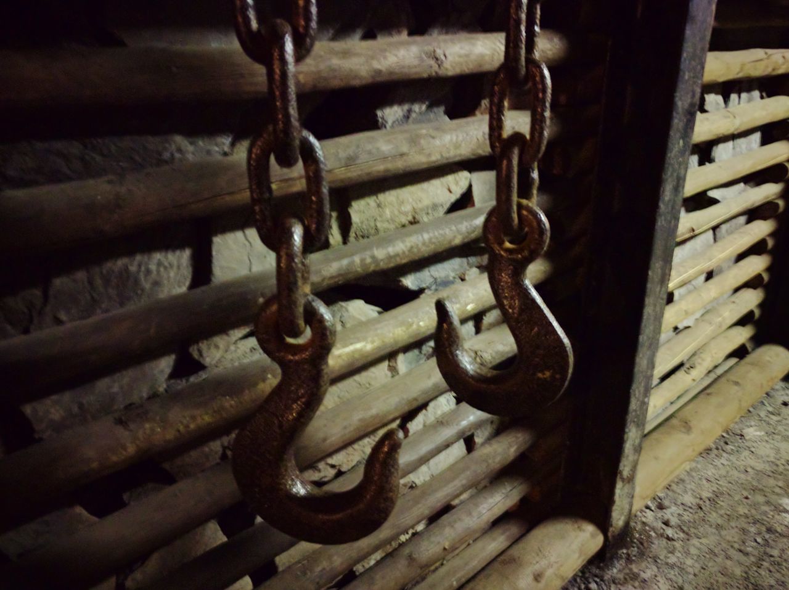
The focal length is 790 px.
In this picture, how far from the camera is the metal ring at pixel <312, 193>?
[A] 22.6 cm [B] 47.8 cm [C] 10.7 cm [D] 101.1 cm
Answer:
[B]
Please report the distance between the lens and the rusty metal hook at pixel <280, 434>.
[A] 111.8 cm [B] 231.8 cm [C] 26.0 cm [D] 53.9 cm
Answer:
[D]
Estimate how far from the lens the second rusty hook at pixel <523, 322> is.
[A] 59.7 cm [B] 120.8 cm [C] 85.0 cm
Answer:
[A]
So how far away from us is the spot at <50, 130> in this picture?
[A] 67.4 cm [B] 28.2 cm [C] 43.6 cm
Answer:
[A]
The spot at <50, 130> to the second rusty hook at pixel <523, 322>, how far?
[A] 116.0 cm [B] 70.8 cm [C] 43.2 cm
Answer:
[C]
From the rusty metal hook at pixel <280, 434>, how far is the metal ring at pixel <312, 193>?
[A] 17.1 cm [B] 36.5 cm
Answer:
[A]
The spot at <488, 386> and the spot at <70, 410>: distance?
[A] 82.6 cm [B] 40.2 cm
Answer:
[B]
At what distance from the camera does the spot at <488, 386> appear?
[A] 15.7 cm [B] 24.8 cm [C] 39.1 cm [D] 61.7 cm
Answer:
[D]
